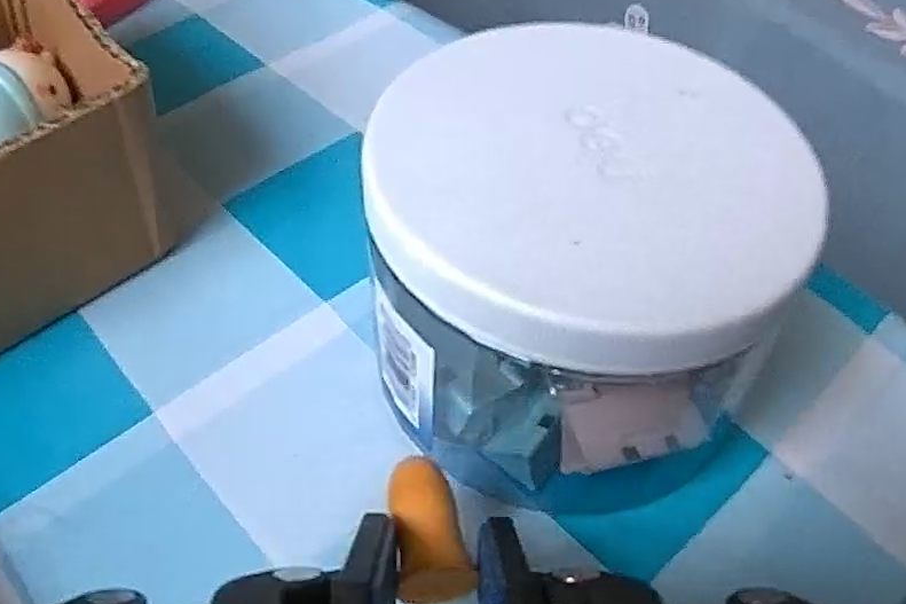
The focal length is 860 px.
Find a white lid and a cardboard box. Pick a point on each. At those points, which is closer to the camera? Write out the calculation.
White lid: pixel (592, 196), depth ≈ 16.2 cm
Cardboard box: pixel (25, 233), depth ≈ 20.0 cm
Compare the depths: 16.2 < 20.0
Closer: white lid
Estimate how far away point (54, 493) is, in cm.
19.5
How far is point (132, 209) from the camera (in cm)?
22.1
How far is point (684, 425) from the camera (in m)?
0.185
